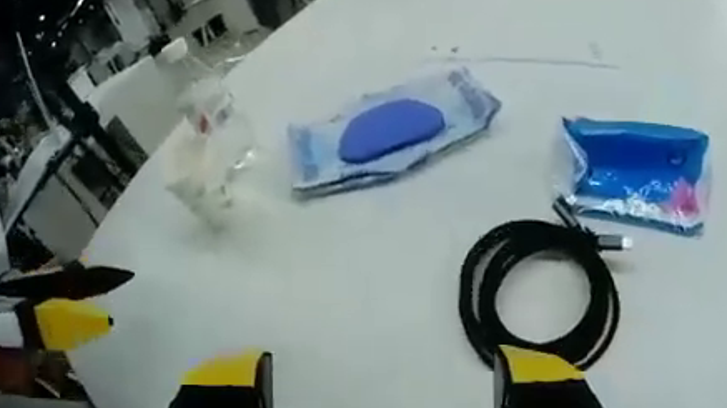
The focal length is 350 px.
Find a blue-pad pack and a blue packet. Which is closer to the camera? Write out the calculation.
Blue-pad pack: pixel (398, 127), depth ~ 34.7 cm
Blue packet: pixel (642, 174), depth ~ 22.2 cm
Comparison: 22.2 < 34.7
Closer: blue packet
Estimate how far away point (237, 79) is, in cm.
64.1
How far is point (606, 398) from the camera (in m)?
0.153
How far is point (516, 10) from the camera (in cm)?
48.9
